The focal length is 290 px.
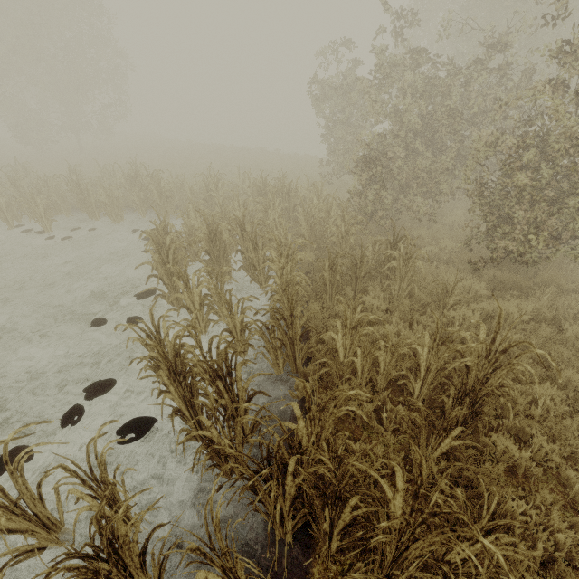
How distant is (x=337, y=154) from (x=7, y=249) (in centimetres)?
1349

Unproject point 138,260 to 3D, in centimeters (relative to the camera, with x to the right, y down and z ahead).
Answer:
(-490, -96, 942)

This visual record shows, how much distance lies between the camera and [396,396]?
4730 mm

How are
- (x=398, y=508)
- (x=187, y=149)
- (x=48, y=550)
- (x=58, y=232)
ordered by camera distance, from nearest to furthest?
(x=398, y=508) → (x=48, y=550) → (x=58, y=232) → (x=187, y=149)

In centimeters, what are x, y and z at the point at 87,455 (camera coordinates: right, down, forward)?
(-195, 160, 279)

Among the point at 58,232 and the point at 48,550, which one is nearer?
the point at 48,550

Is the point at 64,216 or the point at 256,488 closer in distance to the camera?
the point at 256,488

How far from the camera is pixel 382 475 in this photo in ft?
12.3

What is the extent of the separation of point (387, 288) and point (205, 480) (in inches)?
210

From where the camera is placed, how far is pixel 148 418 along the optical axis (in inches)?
175

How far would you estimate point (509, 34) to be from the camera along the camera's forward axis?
26.9 feet

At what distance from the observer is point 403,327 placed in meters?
5.85

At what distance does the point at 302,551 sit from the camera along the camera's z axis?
10.3 ft

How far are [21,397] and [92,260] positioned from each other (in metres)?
5.45

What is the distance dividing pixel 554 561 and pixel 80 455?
5.93 m

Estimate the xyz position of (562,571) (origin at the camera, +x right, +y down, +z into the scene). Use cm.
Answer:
(264, 272, 280)

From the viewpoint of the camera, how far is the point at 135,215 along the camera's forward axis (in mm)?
12844

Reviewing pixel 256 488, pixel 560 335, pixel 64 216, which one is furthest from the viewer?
pixel 64 216

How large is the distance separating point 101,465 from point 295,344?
2.88 metres

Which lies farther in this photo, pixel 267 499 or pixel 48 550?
pixel 48 550

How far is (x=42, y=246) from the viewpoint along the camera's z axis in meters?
10.4

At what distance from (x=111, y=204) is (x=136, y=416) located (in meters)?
9.86
